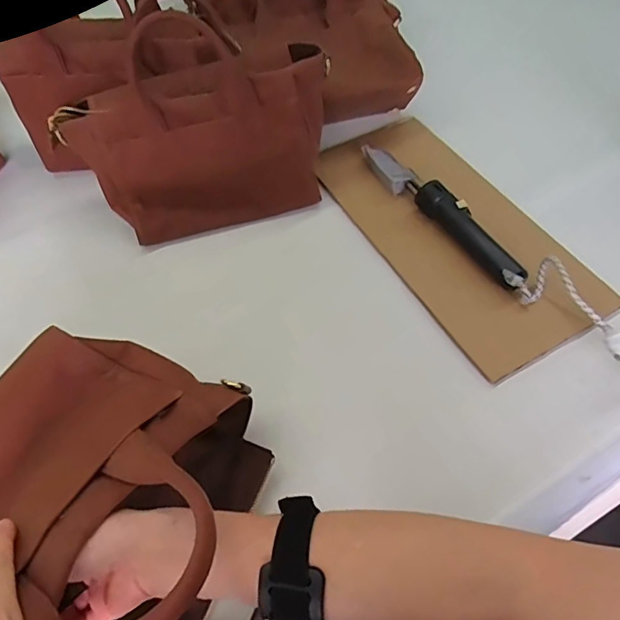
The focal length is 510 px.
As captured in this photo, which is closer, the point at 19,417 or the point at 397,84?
the point at 19,417

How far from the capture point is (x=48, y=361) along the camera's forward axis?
1.330 ft

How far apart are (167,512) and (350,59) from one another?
0.62 m

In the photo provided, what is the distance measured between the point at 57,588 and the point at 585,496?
427mm

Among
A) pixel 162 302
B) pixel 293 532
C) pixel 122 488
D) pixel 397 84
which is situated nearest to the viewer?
pixel 293 532

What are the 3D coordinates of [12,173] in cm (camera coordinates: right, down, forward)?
(-42.0, -19.4, 71.6)

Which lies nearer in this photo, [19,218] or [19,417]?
[19,417]

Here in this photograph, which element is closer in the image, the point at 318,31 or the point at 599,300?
the point at 599,300

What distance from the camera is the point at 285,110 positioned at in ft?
1.86

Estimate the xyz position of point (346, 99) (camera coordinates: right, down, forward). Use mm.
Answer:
(52, -301, 724)

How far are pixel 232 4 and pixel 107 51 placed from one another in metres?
0.22

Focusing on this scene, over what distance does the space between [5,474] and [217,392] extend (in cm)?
16.3

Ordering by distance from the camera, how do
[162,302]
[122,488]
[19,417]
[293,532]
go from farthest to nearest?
[162,302]
[19,417]
[122,488]
[293,532]

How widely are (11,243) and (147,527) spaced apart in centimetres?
55.6

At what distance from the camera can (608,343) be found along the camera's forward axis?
0.50 meters

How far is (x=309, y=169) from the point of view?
609 mm

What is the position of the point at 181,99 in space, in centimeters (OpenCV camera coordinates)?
(-14.4, -23.5, 56.5)

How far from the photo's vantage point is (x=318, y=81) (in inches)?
21.99

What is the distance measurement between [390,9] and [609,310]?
499mm

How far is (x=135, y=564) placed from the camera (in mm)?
308

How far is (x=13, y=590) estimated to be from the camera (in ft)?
0.94

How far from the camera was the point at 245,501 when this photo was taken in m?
0.44

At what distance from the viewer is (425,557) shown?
0.25m
